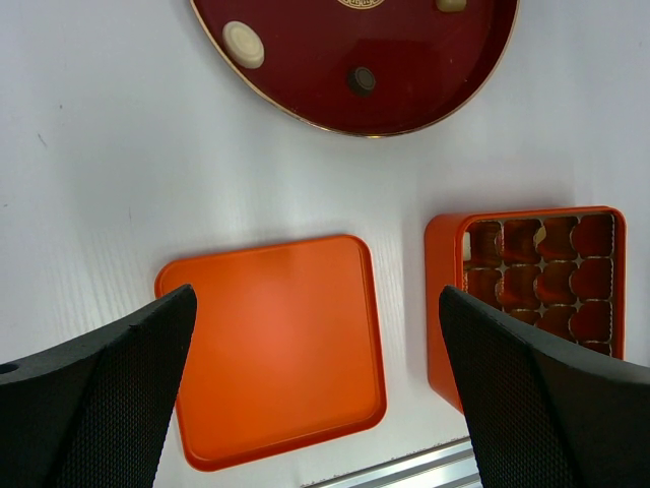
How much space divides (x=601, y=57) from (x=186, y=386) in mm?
532

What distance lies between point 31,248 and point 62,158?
0.07 metres

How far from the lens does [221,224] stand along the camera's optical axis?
334mm

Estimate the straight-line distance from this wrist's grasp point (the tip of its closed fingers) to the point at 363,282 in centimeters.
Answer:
22.4

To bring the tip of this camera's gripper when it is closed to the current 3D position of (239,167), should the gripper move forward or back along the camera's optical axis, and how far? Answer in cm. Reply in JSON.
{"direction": "forward", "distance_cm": 18.4}

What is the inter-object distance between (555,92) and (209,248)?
38.1cm

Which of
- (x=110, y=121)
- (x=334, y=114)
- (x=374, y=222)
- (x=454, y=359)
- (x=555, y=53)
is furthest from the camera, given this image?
(x=555, y=53)

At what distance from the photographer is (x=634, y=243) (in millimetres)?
456

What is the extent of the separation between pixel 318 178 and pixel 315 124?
49 mm

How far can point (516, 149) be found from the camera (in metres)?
0.40

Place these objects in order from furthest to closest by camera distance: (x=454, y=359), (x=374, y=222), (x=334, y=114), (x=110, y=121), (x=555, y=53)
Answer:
(x=555, y=53)
(x=374, y=222)
(x=334, y=114)
(x=110, y=121)
(x=454, y=359)

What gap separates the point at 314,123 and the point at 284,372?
0.713ft

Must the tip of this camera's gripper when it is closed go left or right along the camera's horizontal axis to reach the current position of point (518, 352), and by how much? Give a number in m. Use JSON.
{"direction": "right", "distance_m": 0.048}

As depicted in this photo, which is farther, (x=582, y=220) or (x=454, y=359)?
(x=582, y=220)

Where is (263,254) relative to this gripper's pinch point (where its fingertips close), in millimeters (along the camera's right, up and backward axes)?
(-50, 11, -194)

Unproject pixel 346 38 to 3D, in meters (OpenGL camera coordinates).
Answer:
(0.018, 0.181, -0.346)

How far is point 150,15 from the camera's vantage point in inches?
12.06

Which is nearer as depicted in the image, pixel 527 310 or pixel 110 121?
pixel 110 121

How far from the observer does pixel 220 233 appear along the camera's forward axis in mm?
334

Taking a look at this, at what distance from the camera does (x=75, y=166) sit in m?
0.30

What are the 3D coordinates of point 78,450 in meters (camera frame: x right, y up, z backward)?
(-0.049, -0.040, -0.078)

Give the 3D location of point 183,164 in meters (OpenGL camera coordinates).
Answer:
(-0.115, 0.066, -0.322)

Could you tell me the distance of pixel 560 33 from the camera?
40.7cm

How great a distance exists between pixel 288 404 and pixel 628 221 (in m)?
0.43

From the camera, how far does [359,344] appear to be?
0.37m

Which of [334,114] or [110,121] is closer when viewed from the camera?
[110,121]

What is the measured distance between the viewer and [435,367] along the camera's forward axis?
38.5cm
